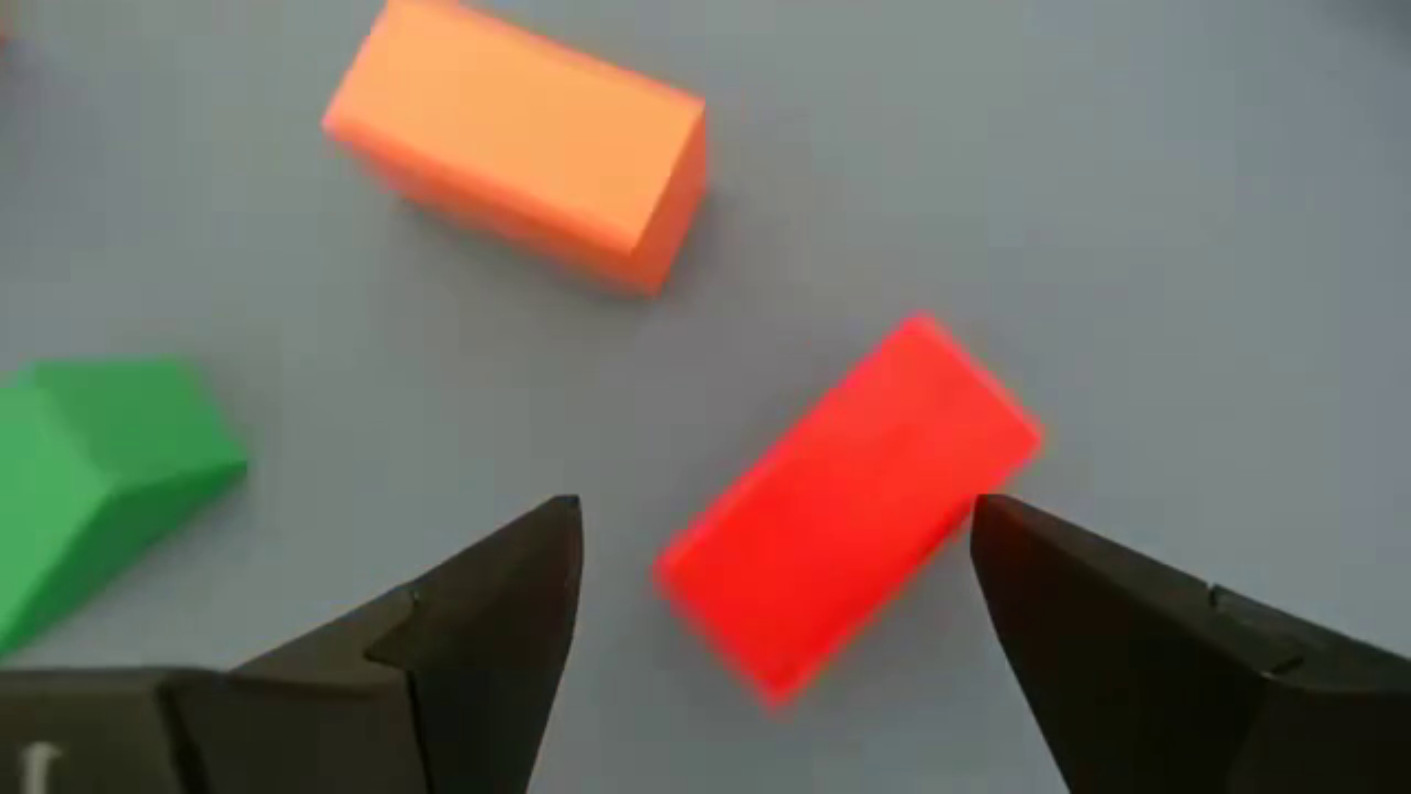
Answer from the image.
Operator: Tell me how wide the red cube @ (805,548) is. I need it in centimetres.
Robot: 2.8 cm
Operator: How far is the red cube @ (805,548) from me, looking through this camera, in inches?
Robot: 4.3 in
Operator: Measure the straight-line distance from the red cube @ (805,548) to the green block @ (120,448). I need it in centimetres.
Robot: 12.1 cm
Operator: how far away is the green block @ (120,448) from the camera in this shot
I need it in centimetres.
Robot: 12.6 cm
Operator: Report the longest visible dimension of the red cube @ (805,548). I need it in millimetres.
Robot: 59 mm
